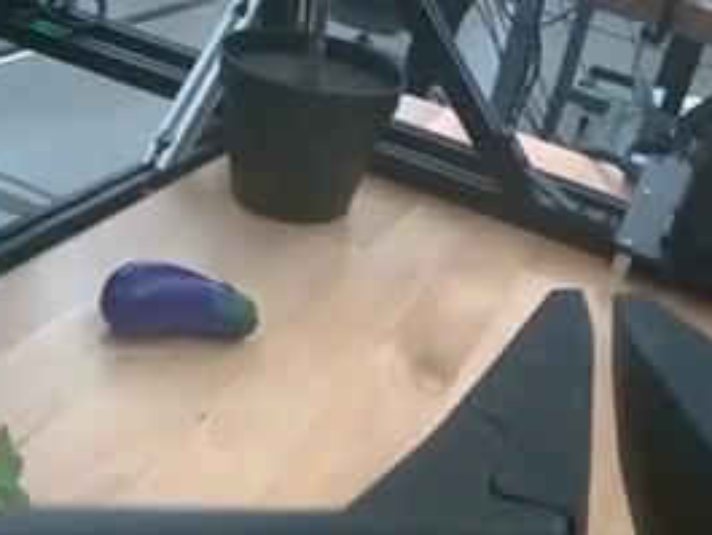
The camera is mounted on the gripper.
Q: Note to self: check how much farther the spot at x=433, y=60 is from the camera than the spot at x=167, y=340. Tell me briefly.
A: Close to 15.3 cm.
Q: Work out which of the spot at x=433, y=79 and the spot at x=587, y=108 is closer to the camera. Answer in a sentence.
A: The spot at x=433, y=79 sits closer.
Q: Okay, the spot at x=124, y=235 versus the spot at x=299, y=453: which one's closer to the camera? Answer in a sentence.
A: The spot at x=299, y=453 is nearer the lens.
